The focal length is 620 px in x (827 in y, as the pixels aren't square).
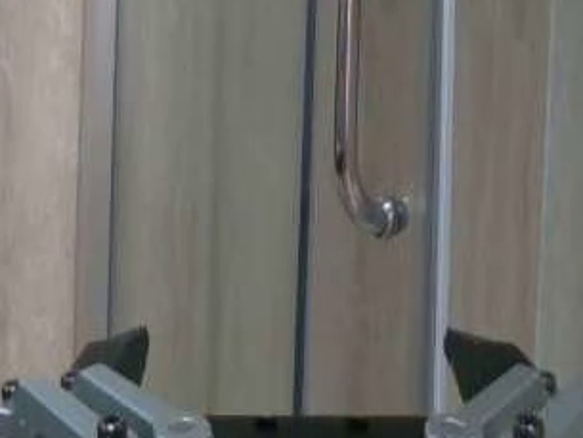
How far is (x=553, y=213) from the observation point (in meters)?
1.140

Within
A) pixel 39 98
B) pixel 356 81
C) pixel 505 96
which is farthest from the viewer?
pixel 505 96

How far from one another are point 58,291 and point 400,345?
450mm

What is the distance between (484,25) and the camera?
3.486ft

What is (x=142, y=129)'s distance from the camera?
693 mm

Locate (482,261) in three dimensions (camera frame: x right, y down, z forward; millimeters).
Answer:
(323, 51, 1084)

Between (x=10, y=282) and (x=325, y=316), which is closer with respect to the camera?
(x=325, y=316)

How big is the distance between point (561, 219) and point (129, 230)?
791mm

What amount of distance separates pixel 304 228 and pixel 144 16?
0.386 metres

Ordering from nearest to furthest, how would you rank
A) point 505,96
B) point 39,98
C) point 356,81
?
point 356,81 → point 39,98 → point 505,96

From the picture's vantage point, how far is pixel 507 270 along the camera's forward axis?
1126 mm

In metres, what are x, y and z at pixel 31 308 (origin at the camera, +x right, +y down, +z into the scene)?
(-0.284, 0.072, 0.665)

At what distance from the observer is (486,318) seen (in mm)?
1112

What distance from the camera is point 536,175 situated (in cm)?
116.1

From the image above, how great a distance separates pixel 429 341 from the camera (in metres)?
0.359

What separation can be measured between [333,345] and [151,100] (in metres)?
0.401

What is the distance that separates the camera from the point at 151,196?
2.283ft

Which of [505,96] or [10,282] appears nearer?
[10,282]

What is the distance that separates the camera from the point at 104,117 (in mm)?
668

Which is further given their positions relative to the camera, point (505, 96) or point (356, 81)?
point (505, 96)

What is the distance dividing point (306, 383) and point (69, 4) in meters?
0.443

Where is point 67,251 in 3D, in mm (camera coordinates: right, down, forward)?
(-251, 26, 680)

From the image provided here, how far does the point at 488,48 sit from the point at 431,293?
800 mm
